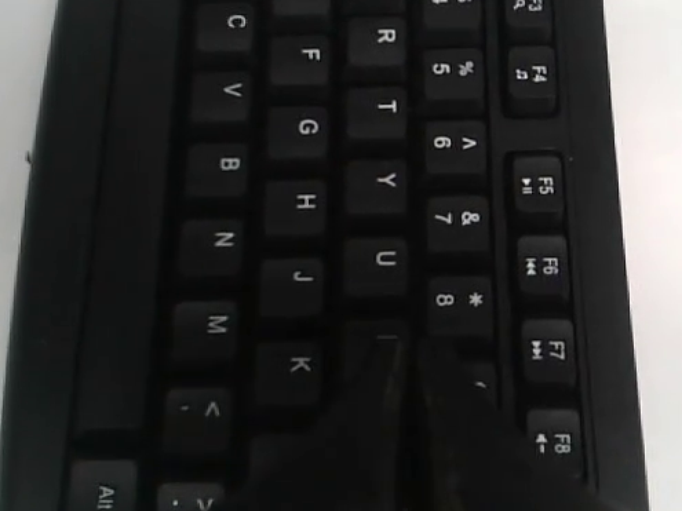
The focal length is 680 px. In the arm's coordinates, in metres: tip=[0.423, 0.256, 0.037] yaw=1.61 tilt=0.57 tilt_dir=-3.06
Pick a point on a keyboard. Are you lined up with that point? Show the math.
Keyboard: at (317, 142)
Spot straight below the gripper: (409, 414)
Error right in the image ≈ -0.023 m
Error up in the image ≈ 0.064 m
Image right, in the arm's axes = (cos(yaw), sin(yaw)) = (cos(1.61), sin(1.61)) = (-0.039, 0.999)
Image up, in the arm's axes = (-sin(yaw), cos(yaw)) = (-0.999, -0.039)
Move = error right × image right + error up × image up = -0.023 × (-0.039, 0.999) + 0.064 × (-0.999, -0.039) = (-0.063, -0.025) m
Goal = tip + move = (0.423, 0.256) + (-0.063, -0.025) = (0.360, 0.231) m
Distance to move = √((-0.063)² + (-0.025)²) = 0.068 m
Lined up (within 0.02 m)? 0.068 ≥ 0.02, so no
